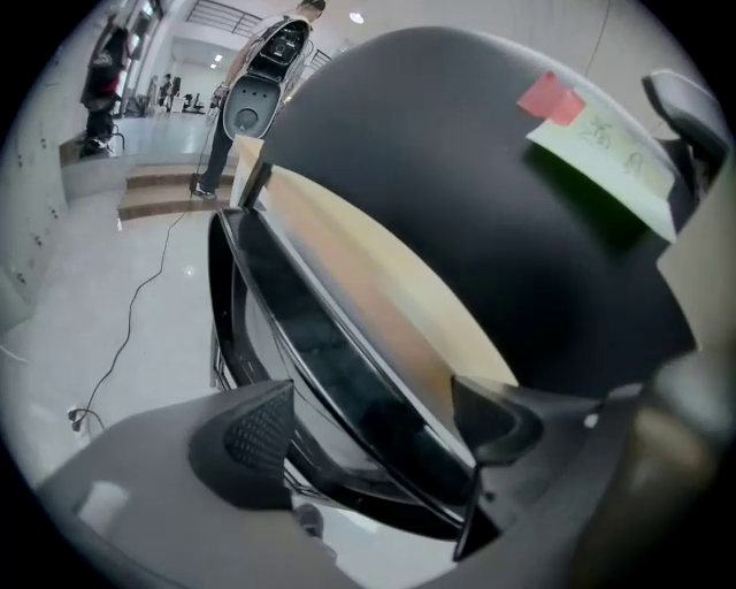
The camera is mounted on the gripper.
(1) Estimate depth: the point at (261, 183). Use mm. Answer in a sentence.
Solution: Along the camera's viewing axis, the point at (261, 183) is 178 mm out.
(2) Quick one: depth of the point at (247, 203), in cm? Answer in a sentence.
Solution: Along the camera's viewing axis, the point at (247, 203) is 18.0 cm out.
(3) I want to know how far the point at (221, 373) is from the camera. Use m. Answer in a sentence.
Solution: The range from the camera to the point at (221, 373) is 0.534 m.
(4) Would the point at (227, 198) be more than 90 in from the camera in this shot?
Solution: nope
